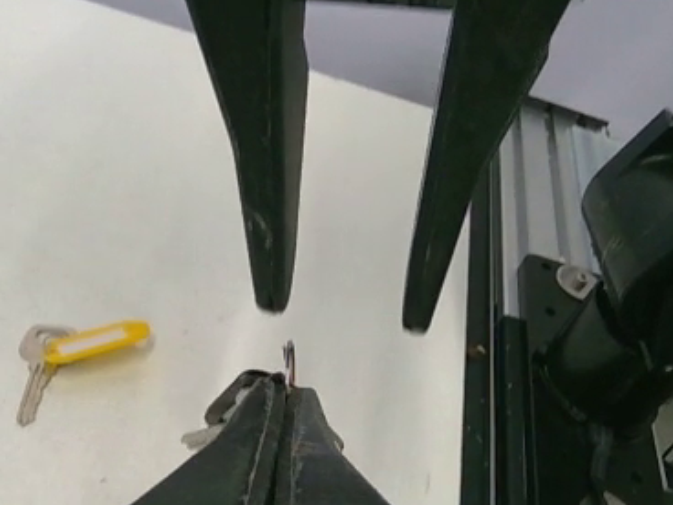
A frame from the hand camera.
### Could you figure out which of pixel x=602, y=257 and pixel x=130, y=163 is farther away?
pixel x=130, y=163

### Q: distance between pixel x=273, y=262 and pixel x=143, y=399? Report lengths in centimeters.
19.3 cm

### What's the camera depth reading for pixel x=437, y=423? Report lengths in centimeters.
35.5 cm

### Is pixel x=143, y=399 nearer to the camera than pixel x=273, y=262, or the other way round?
pixel x=273, y=262

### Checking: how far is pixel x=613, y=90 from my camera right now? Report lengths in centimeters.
60.3 cm

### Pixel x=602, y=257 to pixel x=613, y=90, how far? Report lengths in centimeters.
33.4 cm

